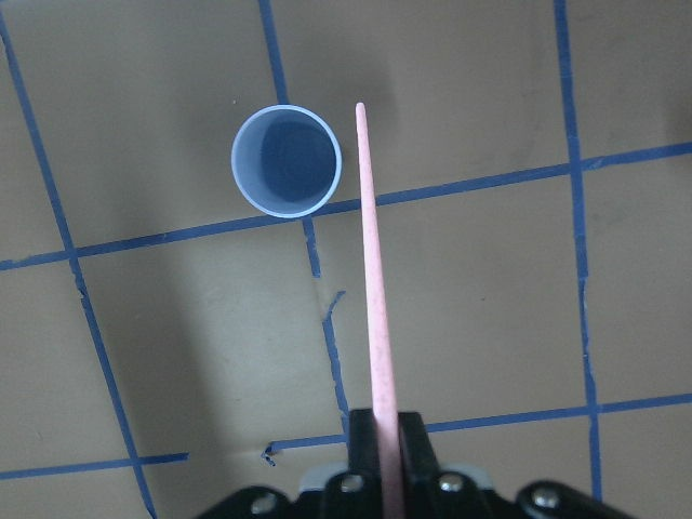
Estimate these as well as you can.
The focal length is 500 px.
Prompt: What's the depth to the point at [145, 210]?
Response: 48.3 centimeters

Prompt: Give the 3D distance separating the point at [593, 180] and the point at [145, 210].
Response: 41.4 centimeters

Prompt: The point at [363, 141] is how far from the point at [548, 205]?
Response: 24.3 centimeters

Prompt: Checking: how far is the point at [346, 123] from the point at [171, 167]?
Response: 16.9 centimeters

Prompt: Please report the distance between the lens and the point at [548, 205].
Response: 45.2 centimeters

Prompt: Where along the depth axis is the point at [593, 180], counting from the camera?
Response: 44.4 centimeters

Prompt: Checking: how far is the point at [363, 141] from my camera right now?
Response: 28.1 centimeters

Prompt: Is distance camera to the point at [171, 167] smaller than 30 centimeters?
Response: no

